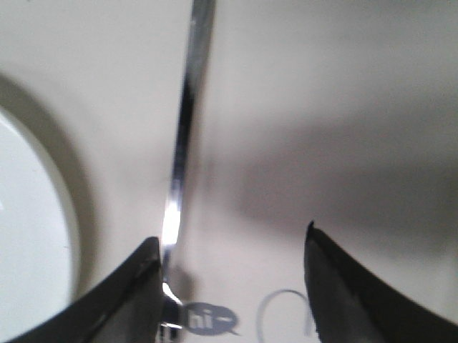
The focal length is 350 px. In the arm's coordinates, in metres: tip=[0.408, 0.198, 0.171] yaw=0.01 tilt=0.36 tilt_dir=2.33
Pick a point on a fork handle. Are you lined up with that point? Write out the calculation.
Fork handle: pixel (182, 136)
Spot straight below the gripper: (262, 218)
Offset right in the image ≈ -0.037 m
Offset up in the image ≈ 0.040 m
Image right, in the arm's axes = (cos(yaw), sin(yaw)) = (cos(0.01), sin(0.01)) = (1.000, 0.010)
Image up, in the arm's axes = (-sin(yaw), cos(yaw)) = (-0.010, 1.000)
Move = offset right × image right + offset up × image up = -0.037 × (1.000, 0.010) + 0.040 × (-0.010, 1.000) = (-0.037, 0.040) m
Goal = tip + move = (0.408, 0.198) + (-0.037, 0.040) = (0.371, 0.238) m
Length of the move = √((-0.037)² + 0.040²) = 0.054 m
Lined up (within 0.02 m)? 0.054 ≥ 0.02, so no
